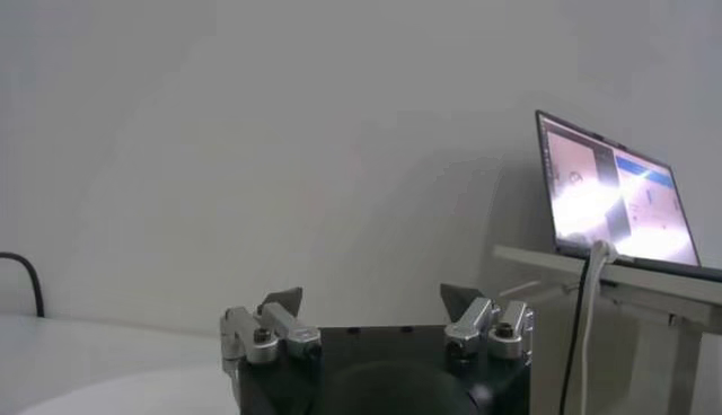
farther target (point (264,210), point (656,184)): Point (656,184)
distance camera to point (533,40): 708 millimeters
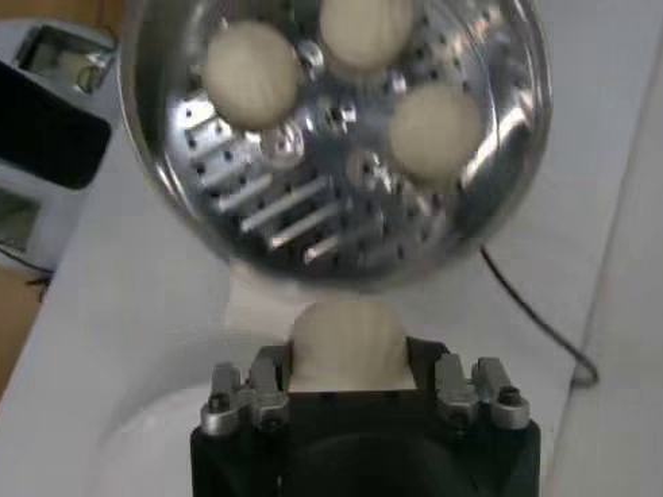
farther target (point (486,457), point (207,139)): Point (207,139)
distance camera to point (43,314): 482 millimeters
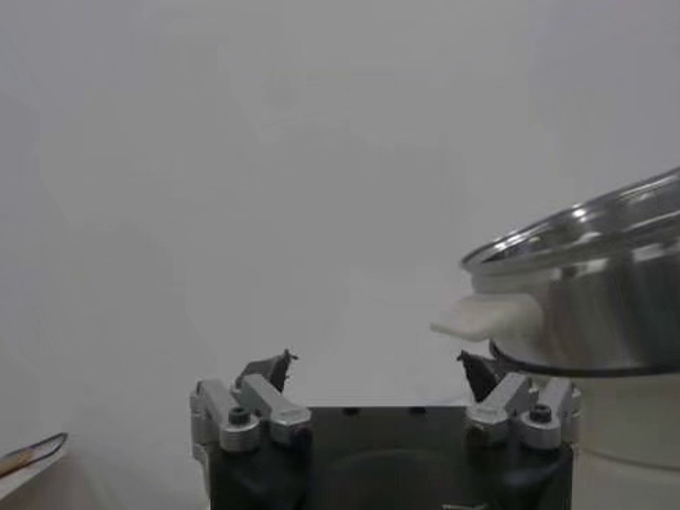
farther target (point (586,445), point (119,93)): Point (119,93)
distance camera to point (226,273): 671 millimeters
